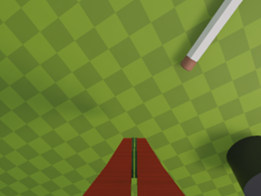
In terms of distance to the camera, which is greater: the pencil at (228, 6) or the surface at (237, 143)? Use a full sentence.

Comparing the pencil at (228, 6) with the surface at (237, 143), the object at greater depth is the surface at (237, 143).

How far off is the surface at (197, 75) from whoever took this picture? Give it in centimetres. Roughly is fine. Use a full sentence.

The estimated depth of the surface at (197, 75) from the camera is 17 cm.

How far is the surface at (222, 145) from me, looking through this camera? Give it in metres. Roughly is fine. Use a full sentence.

Measured from the camera, the surface at (222, 145) is 0.20 m away.

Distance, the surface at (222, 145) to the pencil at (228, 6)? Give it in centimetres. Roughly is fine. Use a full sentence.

The segment joining the surface at (222, 145) and the pencil at (228, 6) has a length of 13 cm.

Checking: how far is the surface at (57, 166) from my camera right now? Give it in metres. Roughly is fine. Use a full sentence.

The surface at (57, 166) is at a depth of 0.22 m.

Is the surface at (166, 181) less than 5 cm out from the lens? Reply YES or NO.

NO

